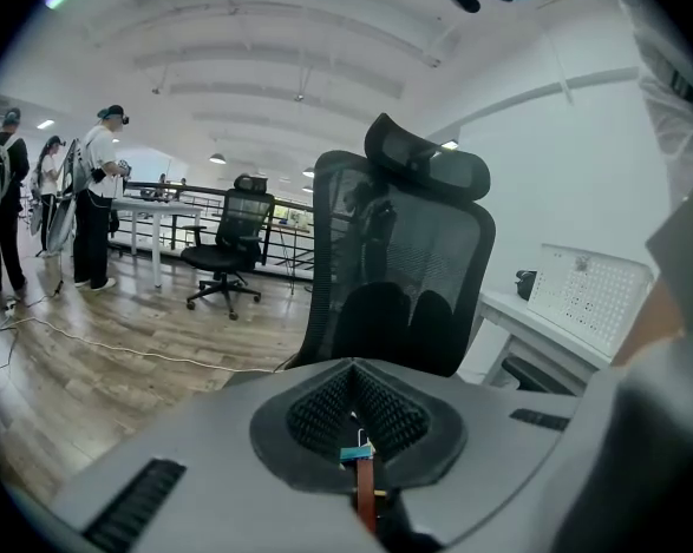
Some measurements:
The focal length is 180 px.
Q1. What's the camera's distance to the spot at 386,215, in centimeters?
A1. Approximately 38.0 cm.

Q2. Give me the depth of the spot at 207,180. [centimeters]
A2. Approximately 467.6 cm.

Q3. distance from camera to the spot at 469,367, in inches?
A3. Approximately 39.7 in.

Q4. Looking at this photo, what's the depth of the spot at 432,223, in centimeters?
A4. Approximately 40.8 cm.

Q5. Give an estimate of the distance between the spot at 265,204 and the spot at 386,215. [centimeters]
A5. Approximately 155.7 cm.

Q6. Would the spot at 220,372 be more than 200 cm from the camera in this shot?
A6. No.

